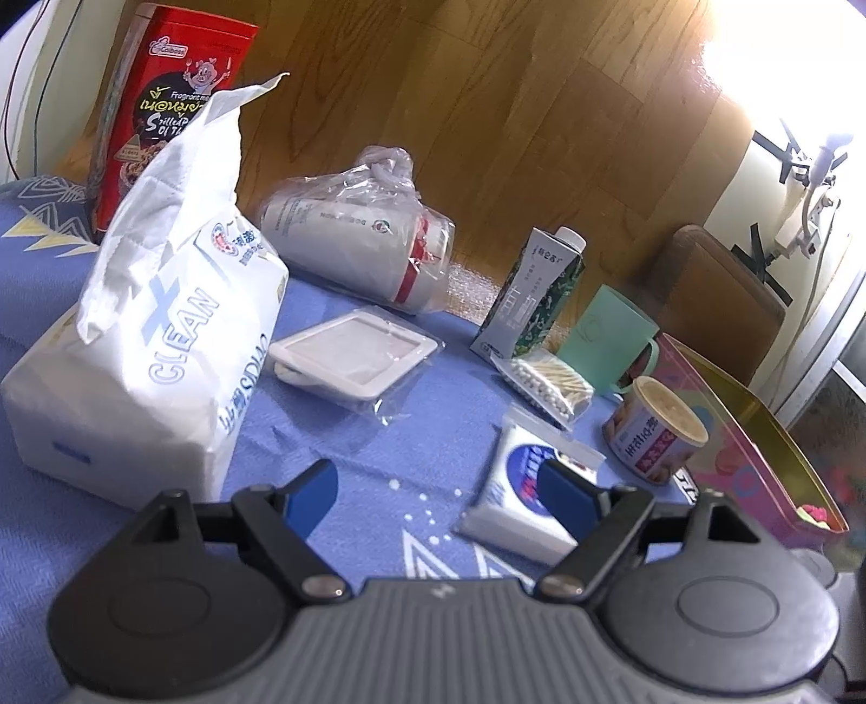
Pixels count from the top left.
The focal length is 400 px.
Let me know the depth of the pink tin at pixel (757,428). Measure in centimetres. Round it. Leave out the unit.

53

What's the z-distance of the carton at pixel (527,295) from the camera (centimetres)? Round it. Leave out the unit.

32

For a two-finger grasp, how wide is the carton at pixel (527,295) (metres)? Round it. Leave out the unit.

0.05

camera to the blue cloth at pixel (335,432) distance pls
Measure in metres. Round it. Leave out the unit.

0.19

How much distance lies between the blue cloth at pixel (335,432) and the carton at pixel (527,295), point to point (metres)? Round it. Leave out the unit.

0.20

